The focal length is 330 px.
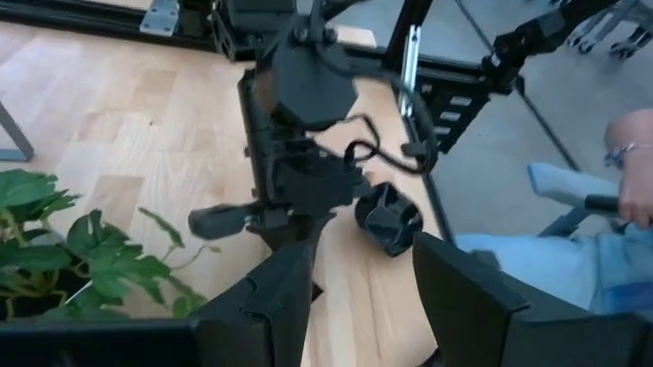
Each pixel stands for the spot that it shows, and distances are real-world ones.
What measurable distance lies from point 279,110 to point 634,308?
2.535 feet

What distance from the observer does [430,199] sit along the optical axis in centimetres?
47.6

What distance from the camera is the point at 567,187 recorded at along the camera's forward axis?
74.7 cm

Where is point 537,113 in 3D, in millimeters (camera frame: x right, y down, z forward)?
(1513, -530, 2379)

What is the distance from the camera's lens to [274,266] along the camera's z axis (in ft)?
0.265

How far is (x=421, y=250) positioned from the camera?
0.096 metres

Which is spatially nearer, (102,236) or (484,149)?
(102,236)

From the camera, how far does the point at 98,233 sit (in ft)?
0.855

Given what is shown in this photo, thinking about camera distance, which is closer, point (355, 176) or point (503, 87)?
point (355, 176)

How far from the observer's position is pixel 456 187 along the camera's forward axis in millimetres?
1722

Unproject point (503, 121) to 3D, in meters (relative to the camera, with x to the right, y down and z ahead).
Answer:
(1.186, -0.440, 2.230)

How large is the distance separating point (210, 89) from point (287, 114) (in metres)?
0.339

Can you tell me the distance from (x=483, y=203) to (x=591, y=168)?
1.009m

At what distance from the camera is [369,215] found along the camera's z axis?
0.397 meters

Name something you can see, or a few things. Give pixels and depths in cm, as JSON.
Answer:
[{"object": "round plate", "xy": [388, 220], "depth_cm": 39.5}]

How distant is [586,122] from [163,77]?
9.616 ft

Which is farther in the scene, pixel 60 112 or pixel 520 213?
pixel 520 213

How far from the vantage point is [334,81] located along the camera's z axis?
9.02 inches
